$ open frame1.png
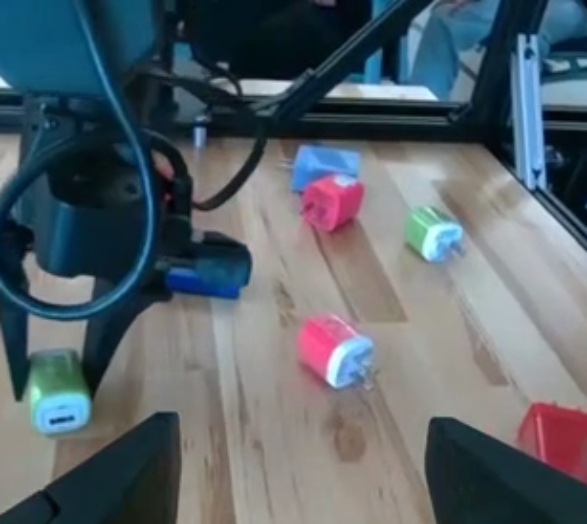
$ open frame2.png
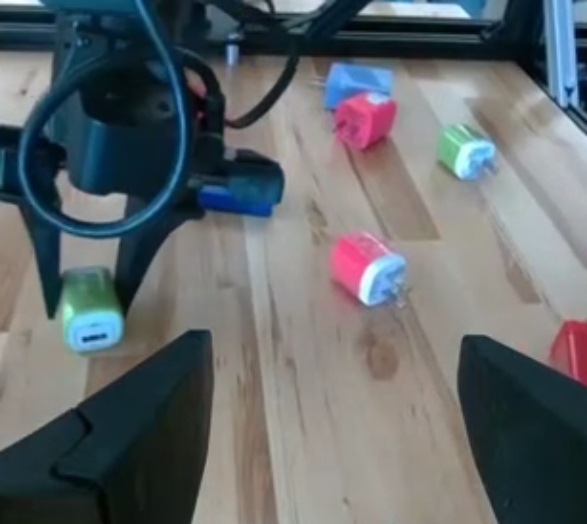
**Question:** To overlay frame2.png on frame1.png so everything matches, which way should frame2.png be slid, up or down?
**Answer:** Down

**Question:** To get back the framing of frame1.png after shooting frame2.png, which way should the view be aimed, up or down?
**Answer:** Up

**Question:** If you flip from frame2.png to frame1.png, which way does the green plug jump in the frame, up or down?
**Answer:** Down

